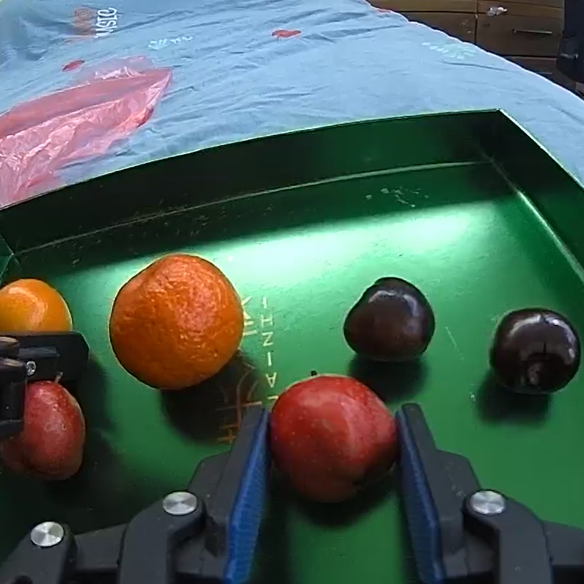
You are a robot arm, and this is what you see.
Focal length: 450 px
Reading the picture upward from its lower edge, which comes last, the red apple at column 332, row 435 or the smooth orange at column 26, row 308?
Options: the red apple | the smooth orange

the smooth orange

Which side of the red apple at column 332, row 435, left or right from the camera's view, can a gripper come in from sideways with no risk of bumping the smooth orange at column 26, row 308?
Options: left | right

right

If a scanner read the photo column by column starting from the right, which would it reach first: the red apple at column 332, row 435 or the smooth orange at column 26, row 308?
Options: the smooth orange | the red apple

the red apple

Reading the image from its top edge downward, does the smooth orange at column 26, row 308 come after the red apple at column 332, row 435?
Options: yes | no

no

